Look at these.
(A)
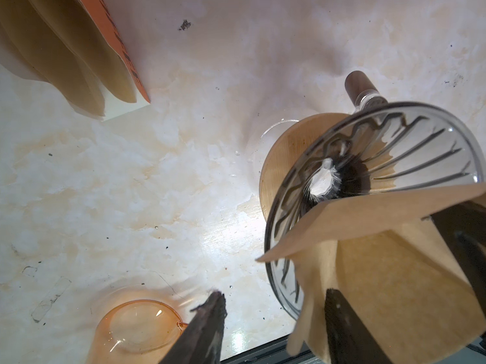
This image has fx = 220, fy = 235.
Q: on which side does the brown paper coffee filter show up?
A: left
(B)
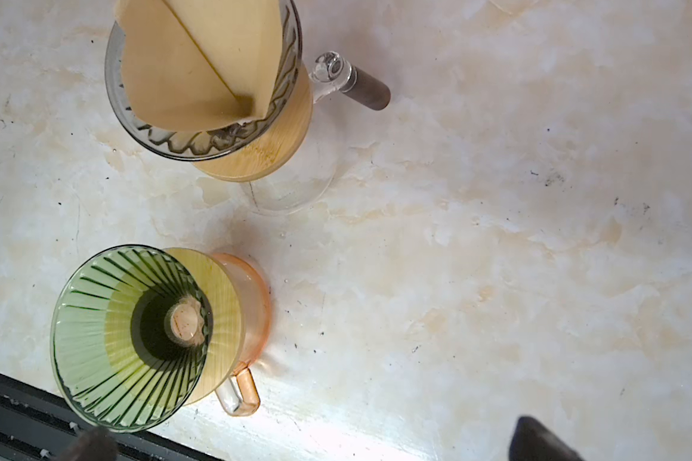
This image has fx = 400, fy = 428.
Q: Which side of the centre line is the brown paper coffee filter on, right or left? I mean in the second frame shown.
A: left
